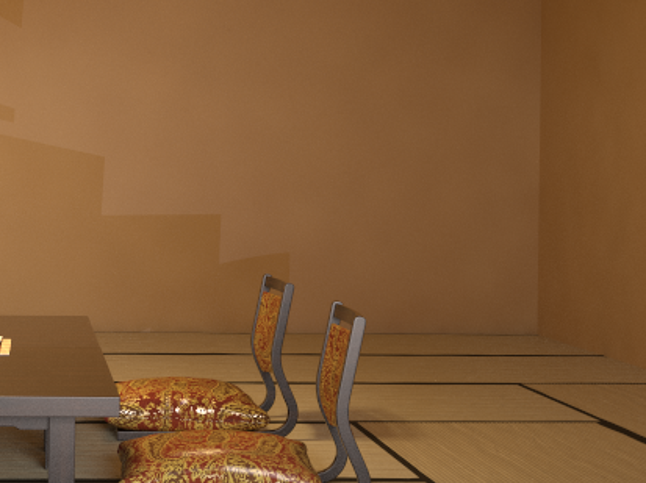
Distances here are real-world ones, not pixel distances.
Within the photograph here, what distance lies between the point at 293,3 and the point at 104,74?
119 centimetres

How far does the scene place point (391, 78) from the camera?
828 cm

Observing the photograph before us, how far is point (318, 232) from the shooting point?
823cm

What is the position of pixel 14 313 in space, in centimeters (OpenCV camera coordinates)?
(-177, 42, 788)

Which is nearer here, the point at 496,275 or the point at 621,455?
the point at 621,455

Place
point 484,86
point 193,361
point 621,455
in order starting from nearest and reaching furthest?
point 621,455 → point 193,361 → point 484,86

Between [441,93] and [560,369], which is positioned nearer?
[560,369]

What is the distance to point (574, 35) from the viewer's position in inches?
313

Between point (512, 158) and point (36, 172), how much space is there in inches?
111

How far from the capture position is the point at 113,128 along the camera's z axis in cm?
794

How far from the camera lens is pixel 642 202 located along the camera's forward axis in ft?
23.4

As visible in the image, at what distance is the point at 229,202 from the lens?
8.11m

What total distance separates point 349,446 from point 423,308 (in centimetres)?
466

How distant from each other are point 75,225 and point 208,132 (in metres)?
0.95

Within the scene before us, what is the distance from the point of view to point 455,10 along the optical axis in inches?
328

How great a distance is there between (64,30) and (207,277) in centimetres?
166

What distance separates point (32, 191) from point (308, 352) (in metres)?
1.89

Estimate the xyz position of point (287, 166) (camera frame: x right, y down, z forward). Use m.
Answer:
(-0.21, -0.44, 8.17)

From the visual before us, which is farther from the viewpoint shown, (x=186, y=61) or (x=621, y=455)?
(x=186, y=61)

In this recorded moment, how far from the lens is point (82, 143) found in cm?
791

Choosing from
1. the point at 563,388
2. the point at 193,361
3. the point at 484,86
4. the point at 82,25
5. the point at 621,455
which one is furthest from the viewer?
the point at 484,86

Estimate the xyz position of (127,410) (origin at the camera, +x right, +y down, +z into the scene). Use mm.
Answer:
(-665, 576, 4716)

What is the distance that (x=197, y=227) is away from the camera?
8.08 meters
